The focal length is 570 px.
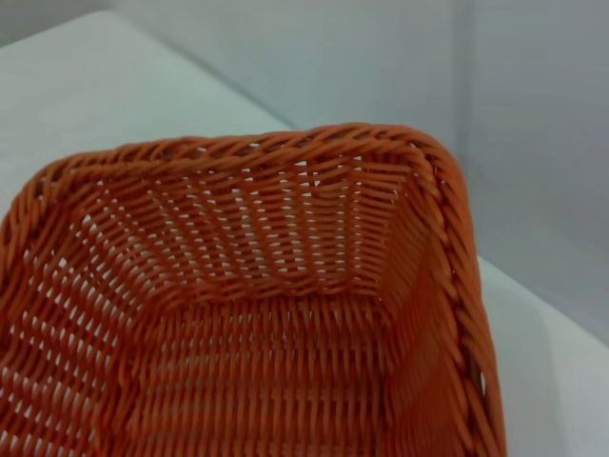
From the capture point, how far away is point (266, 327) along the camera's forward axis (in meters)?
0.362

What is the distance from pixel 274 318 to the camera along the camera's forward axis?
0.367 meters

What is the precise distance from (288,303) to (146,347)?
9.2 centimetres

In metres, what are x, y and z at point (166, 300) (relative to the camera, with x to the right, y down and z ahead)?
(-0.093, 0.045, 0.372)

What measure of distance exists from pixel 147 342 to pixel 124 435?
0.060m

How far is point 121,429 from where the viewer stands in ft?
1.050

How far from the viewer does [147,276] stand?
36.0 centimetres

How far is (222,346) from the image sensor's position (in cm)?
35.5

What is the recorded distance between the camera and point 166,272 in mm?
363

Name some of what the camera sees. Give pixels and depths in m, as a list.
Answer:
- basket [258,314]: 0.370 m

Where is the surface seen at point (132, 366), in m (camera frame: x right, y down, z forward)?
(-0.107, 0.082, 0.348)

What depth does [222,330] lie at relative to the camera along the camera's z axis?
1.193 feet

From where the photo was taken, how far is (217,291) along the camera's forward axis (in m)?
0.374

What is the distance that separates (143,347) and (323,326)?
0.367 ft
